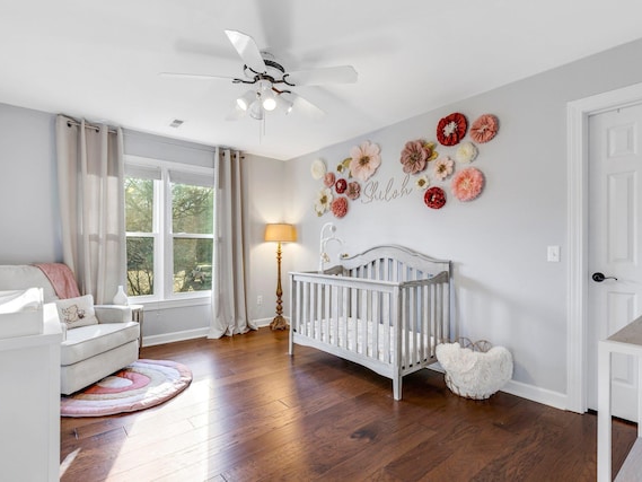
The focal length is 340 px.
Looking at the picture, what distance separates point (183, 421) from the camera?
6.75 ft

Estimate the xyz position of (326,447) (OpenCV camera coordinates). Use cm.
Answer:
(3, 108, 179)

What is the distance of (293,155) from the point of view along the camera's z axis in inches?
173

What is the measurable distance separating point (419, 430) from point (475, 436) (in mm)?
301

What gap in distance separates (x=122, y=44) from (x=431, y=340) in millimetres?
2853

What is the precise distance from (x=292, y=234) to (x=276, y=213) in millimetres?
455

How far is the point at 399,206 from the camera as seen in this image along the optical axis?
10.5 feet

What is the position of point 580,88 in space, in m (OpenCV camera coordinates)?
(1.62, -0.95, 2.16)

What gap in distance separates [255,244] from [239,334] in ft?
3.67

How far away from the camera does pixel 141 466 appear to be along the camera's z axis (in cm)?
164

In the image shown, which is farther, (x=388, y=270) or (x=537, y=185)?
(x=388, y=270)

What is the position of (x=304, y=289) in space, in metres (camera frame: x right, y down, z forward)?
(-0.16, 0.45, 3.21)

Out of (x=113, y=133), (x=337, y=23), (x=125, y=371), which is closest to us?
(x=337, y=23)

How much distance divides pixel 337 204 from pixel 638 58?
8.23ft

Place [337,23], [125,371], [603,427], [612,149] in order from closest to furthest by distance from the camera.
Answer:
[603,427] → [337,23] → [612,149] → [125,371]

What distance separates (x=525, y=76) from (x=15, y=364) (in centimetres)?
303

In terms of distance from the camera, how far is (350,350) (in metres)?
2.72

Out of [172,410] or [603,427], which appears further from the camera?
[172,410]

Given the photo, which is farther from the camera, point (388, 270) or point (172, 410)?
point (388, 270)

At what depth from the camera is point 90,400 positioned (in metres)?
2.26

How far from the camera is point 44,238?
3028 millimetres

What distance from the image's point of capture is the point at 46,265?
2.85 m

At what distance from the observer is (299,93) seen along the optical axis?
103 inches
